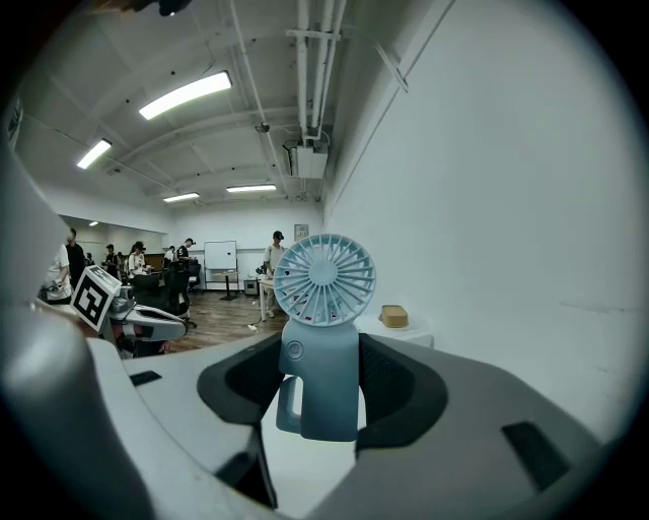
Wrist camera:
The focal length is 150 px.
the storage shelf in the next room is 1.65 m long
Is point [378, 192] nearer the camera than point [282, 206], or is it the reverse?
point [378, 192]
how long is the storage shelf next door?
the storage shelf next door is 1.65 m long.
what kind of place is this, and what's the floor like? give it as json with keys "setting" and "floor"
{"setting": "indoor workspace", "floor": "brown, wood-look"}
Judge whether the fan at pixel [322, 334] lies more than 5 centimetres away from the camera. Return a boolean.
true
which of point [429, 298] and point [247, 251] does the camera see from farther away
point [247, 251]
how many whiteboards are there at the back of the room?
just one
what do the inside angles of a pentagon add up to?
540 degrees
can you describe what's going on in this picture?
a wide, round-edged view shows a blue-grey handheld fan held up between dark gripper pads, next to a plain white wall. behind it is a bright room with several people, black office chairs and a whiteboard. long lights and pipes run along the white ceiling.
